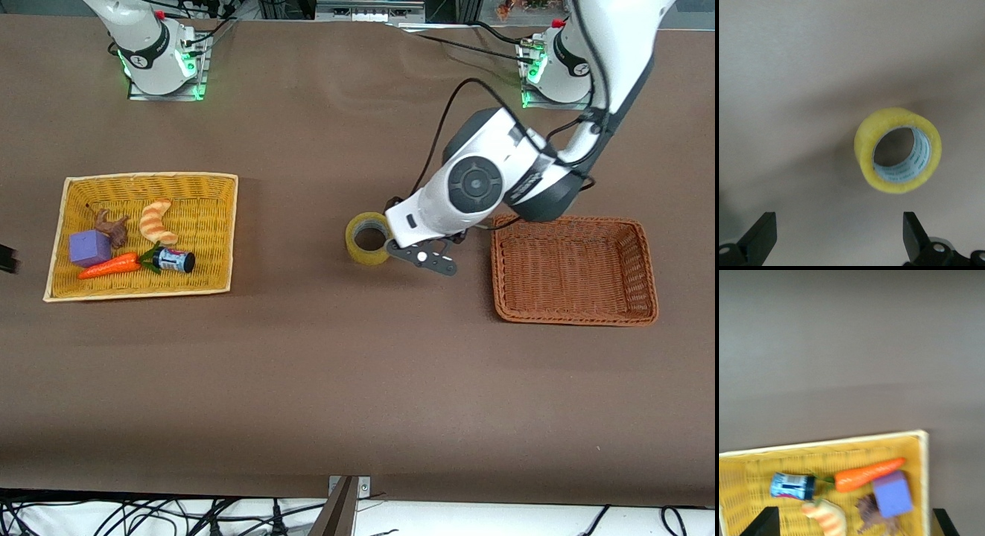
1. From the wrist camera view, how far is the yellow basket near [725, 493] from the fingertips? Round it.
42 centimeters
